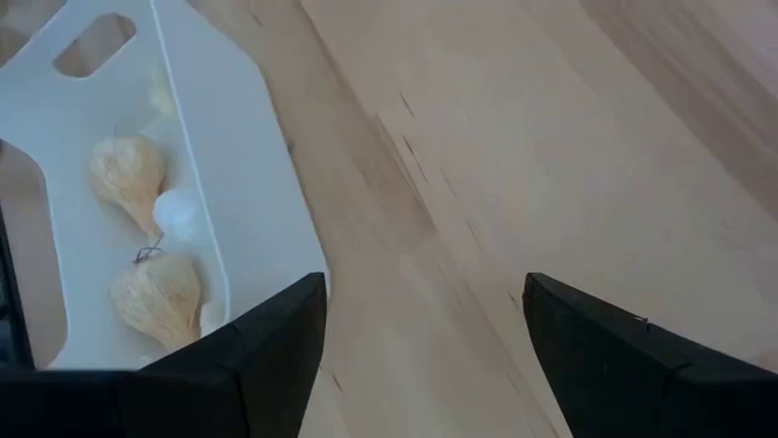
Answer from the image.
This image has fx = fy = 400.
Prompt: Gripper needs to go left or right to reach the whitish garlic bulb at (128, 162)?
Response: left

